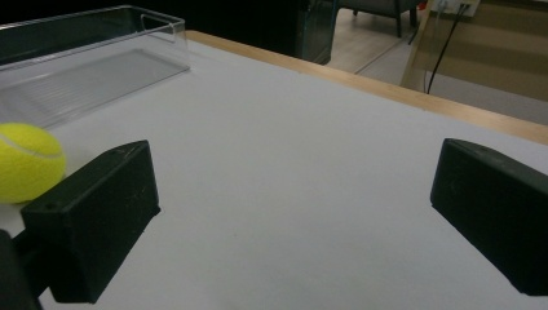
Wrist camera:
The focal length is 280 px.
Does the spot at pixel column 79, row 43 lie farther from the camera than the spot at pixel column 381, row 132? Reply YES or NO.

YES

Tell me how far into the scene the spot at pixel column 322, row 279 sits, measured from the camera. No need to be exact.

about 196 mm

Estimate the distance from the camera to the spot at pixel column 157, row 54. No need to be exact.

about 411 mm

